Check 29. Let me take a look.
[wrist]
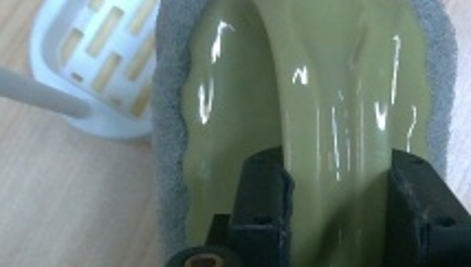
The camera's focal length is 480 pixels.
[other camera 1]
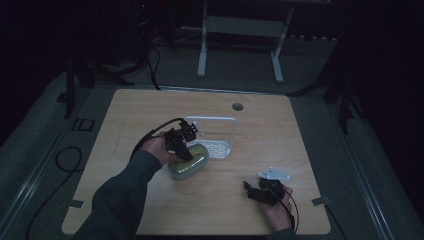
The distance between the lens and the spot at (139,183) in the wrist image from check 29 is 21.1 cm.
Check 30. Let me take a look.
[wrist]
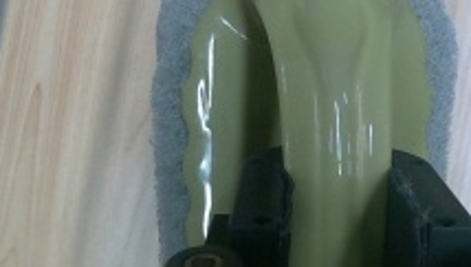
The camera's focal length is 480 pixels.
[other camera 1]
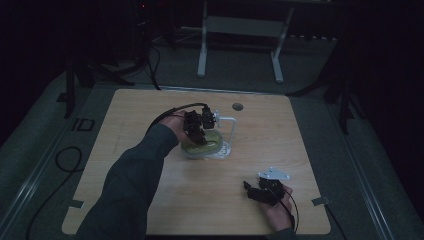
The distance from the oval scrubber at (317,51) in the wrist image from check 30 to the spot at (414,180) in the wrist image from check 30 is 3.1 cm.
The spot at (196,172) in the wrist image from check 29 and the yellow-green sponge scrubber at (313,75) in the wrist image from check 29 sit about 4.1 cm from each other.
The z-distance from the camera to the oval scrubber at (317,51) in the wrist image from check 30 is 9.5 cm.
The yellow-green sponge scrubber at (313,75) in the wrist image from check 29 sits 9.4 cm from the camera.
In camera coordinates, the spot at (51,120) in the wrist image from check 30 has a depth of 27.3 cm.
